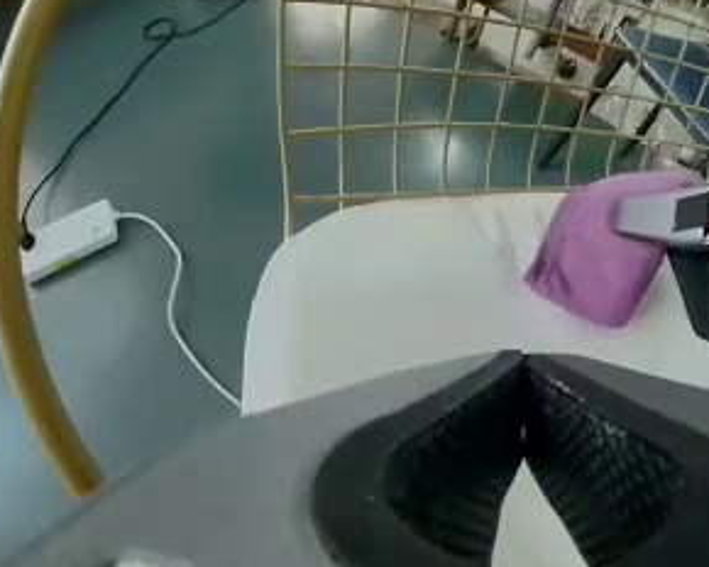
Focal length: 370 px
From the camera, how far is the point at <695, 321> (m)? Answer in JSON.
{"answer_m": 0.161}
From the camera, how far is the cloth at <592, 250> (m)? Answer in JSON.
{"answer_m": 0.198}
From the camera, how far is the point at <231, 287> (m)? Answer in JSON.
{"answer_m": 0.709}
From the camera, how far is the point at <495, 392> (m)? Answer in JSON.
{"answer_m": 0.081}
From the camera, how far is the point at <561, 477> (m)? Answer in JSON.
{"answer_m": 0.082}
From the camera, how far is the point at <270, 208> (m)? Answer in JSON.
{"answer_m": 0.776}
